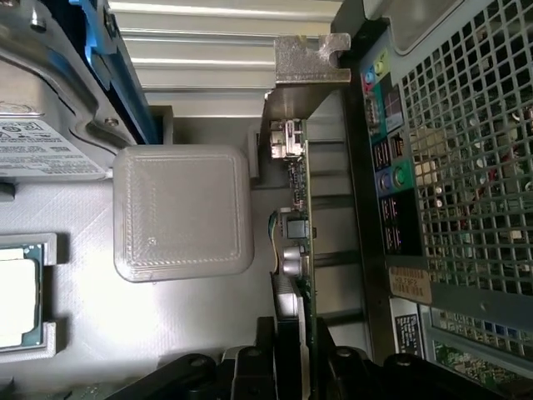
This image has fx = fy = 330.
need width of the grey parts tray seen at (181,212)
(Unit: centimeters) The span of the grey parts tray seen at (181,212) from edge to edge is 2.7 centimeters.
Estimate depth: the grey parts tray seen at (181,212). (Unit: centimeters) The grey parts tray seen at (181,212) has a depth from the camera of 6.7 centimeters.
